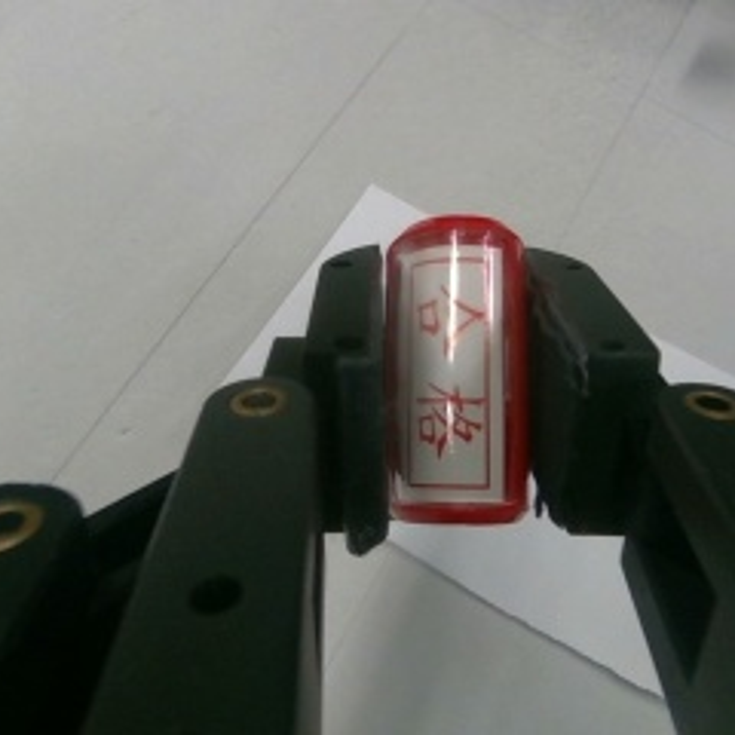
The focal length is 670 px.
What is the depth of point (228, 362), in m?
0.20
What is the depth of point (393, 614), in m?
0.18
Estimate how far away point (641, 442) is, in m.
0.08
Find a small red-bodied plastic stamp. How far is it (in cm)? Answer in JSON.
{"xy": [454, 369], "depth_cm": 10.0}
